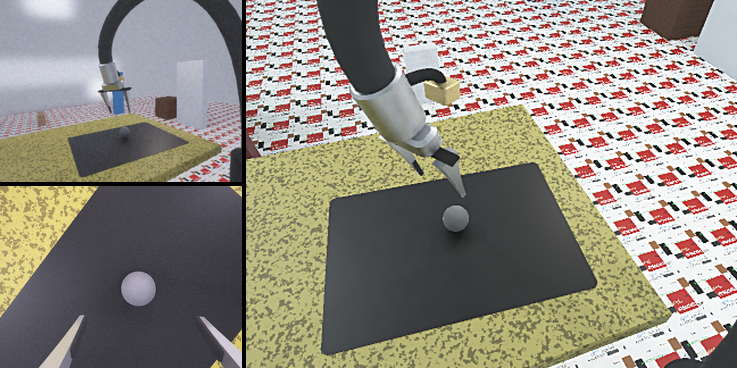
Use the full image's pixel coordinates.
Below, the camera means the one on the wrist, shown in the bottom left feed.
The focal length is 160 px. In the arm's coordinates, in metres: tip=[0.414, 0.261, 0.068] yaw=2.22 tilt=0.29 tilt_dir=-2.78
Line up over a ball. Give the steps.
Ball: pixel (138, 288)
Going straight down, the gripper lands at: (131, 299)
Error right in the image ≈ 0.007 m
Error up in the image ≈ 0.013 m
Image right, in the arm's axes = (cos(yaw), sin(yaw)) = (cos(2.22), sin(2.22)) = (-0.605, 0.797)
Image up, in the arm's axes = (-sin(yaw), cos(yaw)) = (-0.797, -0.605)
Move = error right × image right + error up × image up = 0.007 × (-0.605, 0.797) + 0.013 × (-0.797, -0.605) = (-0.015, -0.002) m
Goal = tip + move = (0.414, 0.261) + (-0.015, -0.002) = (0.399, 0.259) m
Distance to move = √((-0.015)² + (-0.002)²) = 0.015 m
Already lined up (within 0.02 m)? 0.015 < 0.02, so yes
